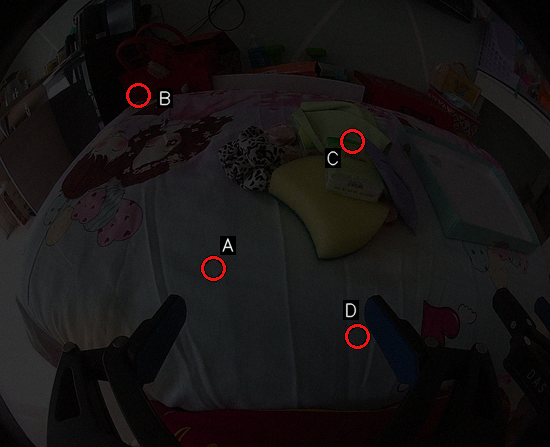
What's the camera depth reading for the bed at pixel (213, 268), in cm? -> The bed at pixel (213, 268) sits about 15.9 cm away.
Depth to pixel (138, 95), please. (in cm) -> Maybe 43.7 cm.
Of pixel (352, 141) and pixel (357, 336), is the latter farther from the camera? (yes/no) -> no
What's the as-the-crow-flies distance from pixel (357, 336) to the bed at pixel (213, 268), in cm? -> About 12.0 cm, straight-line.
